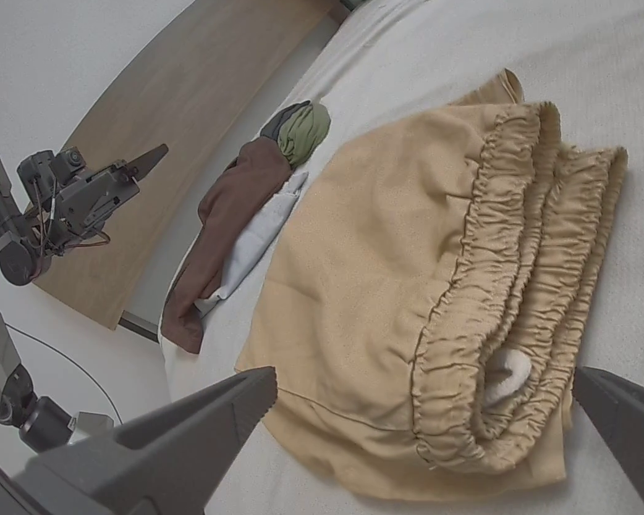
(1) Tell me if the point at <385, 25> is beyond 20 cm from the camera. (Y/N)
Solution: Y
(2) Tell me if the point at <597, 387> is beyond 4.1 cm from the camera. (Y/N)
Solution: Y
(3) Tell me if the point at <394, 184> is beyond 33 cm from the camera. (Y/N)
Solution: N
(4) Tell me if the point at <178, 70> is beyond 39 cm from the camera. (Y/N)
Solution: Y
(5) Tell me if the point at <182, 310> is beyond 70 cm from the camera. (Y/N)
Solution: N
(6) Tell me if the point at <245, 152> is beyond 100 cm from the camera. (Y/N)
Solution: N
